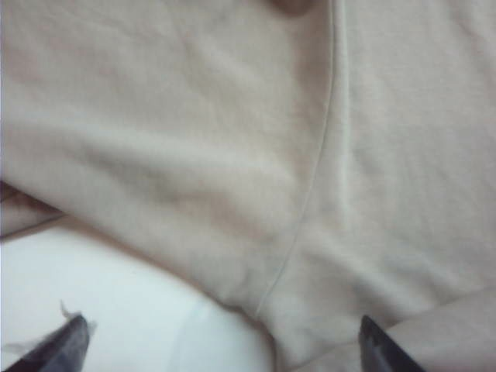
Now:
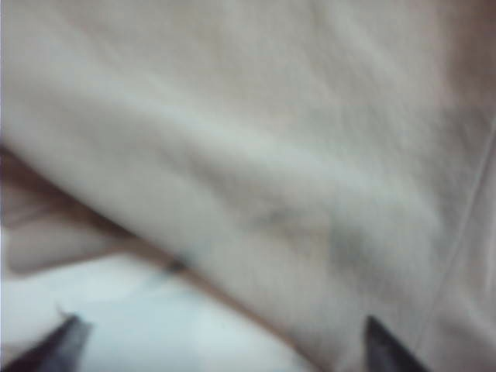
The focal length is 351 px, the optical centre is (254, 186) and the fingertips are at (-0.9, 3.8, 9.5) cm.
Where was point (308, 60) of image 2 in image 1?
[185, 79]
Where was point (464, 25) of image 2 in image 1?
[307, 38]
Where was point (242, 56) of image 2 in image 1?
[134, 84]
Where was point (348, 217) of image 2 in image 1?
[215, 183]
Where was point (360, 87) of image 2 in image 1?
[228, 93]
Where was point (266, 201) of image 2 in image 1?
[150, 177]
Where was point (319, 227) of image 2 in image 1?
[193, 192]
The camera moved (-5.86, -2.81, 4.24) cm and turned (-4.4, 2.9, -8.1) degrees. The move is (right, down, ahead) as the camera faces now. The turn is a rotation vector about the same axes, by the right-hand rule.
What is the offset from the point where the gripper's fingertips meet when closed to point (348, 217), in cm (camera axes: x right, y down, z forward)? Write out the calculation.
In image 1: (215, 183)
Lens distortion: small
With the camera's turn undone = (215, 183) rotated by (4.4, -2.9, 8.1) degrees = (199, 149)
Shift in x = 199 − 348 = -149 px
Pixels from centre = 199 − 254 = -55 px
Depth = (focal length × move right − pixels from centre × move ahead) / shift = (351 × (-5.86) − (-55) × 4.24) / (-149) = (-2056.86 − (-233.2)) / (-149) = -1823.66 / (-149) = 12.2 cm
Right of the camera = (x − centre x) × depth / focal length = (348 − 254) × 12.2 / 351 = 3.3 cm
Down from the camera = (y − centre y) × depth / focal length = (217 − 186) × 12.2 / 351 = 1.1 cm
Offset = (right, down, depth) − fingertips = (3.3, 1.1, 12.2) − (-0.9, 3.8, 9.5) = (4.2, -2.7, 2.7) cm
Between the fingers? no
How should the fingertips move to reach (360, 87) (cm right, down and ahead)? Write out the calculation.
In image 1: (228, 93)
Lens distortion: small
With the camera's turn undone = (228, 93) rotated by (4.4, -2.9, 8.1) degrees = (225, 59)
Shift in x = 225 − 360 = -135 px
Pixels from centre = 225 − 254 = -29 px
Depth = (focal length × move right − pixels from centre × move ahead) / shift = (351 × (-5.86) − (-29) × 4.24) / (-135) = (-2056.86 − (-122.96)) / (-135) = -1933.9 / (-135) = 14.3 cm
Right of the camera = (x − centre x) × depth / focal length = (360 − 254) × 14.3 / 351 = 4.3 cm
Down from the camera = (y − centre y) × depth / focal length = (87 − 186) × 14.3 / 351 = -4.0 cm
Offset = (right, down, depth) − fingertips = (4.3, -4.0, 14.3) − (-0.9, 3.8, 9.5) = (5.2, -7.8, 4.8) cm
Between the fingers? no
